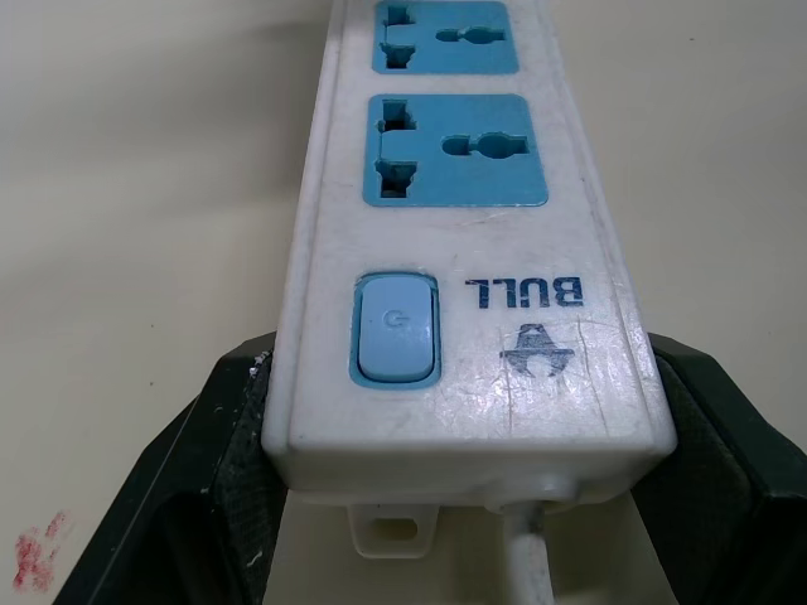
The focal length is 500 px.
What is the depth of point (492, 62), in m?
0.109
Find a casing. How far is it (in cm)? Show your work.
Pixel: (467, 252)
Opposite edges: (291, 255), (621, 255)
Apparent size = 621 - 291 = 330 px
True size ≈ 5.4 cm
Depth = focal length · true size / apparent size = 500 · 5.4 / 330 = 8.2 cm
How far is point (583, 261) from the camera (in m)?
0.079
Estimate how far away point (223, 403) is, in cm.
6.6
